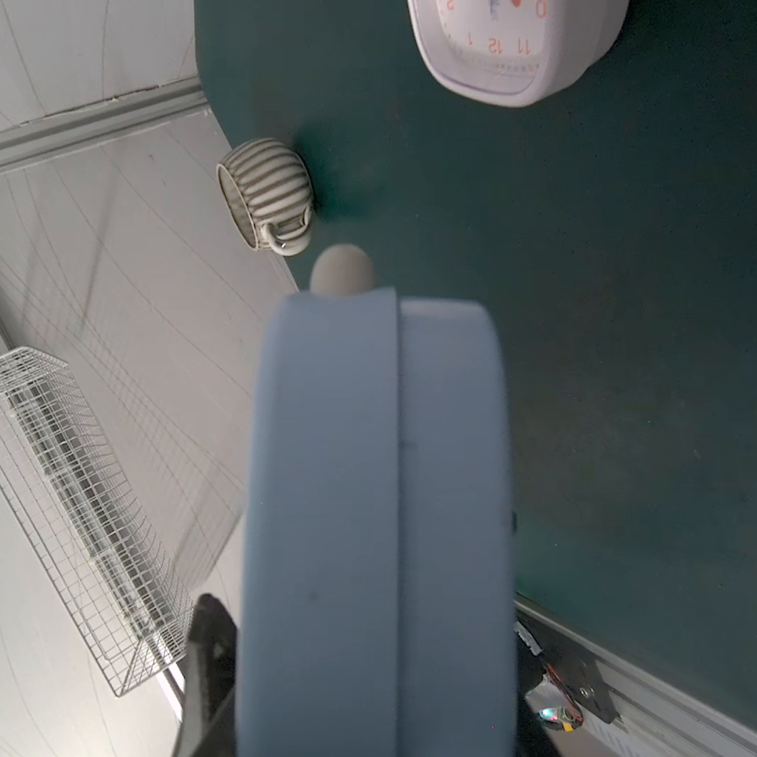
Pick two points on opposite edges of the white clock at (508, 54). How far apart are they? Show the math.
Actual size ≈ 8.1 cm
Edges: (421, 54), (604, 54)
Size in the image = 604 - 421 = 183 px
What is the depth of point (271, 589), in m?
0.065
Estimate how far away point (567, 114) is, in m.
0.218
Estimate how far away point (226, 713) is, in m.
0.081
